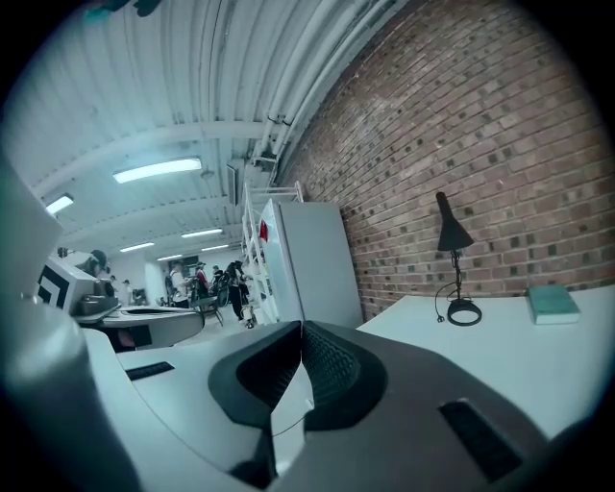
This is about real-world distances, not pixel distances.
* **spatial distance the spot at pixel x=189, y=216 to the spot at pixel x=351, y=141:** 385 centimeters
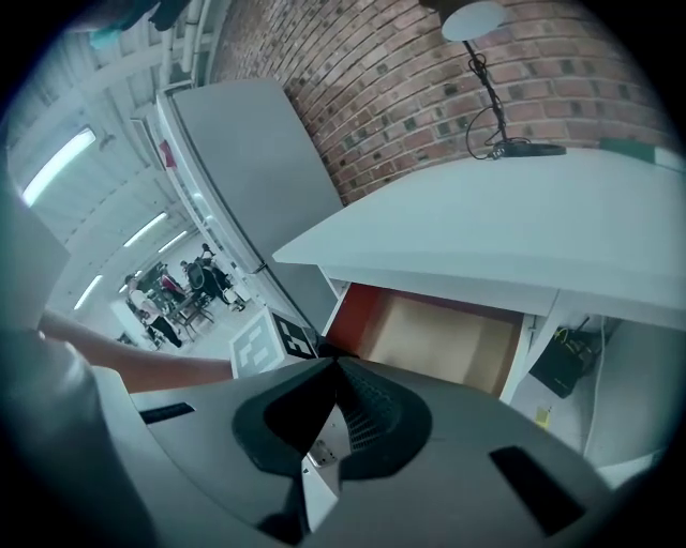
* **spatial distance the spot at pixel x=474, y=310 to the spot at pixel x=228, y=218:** 70 centimeters
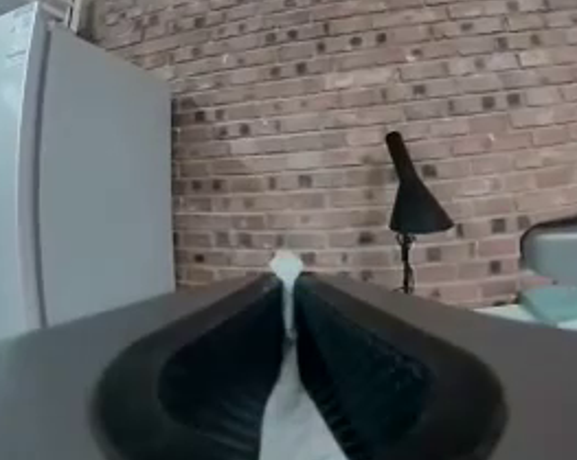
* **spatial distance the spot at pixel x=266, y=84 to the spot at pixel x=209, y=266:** 62 centimeters
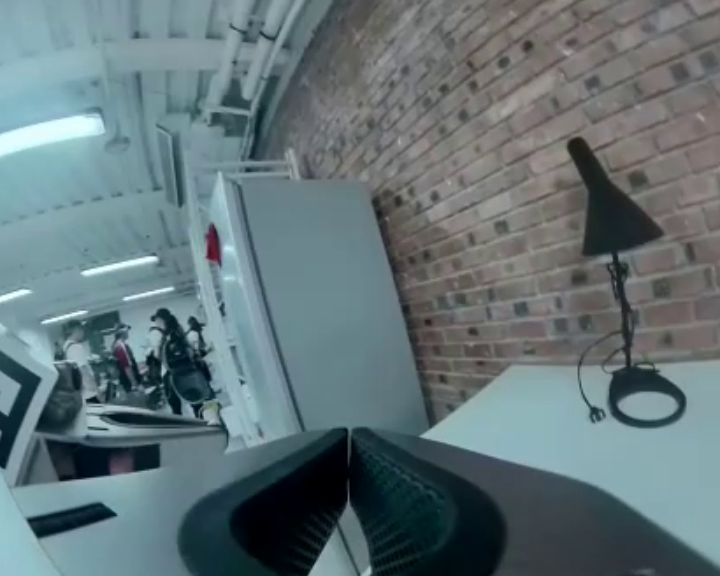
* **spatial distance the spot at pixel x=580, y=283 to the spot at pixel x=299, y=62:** 179 centimeters
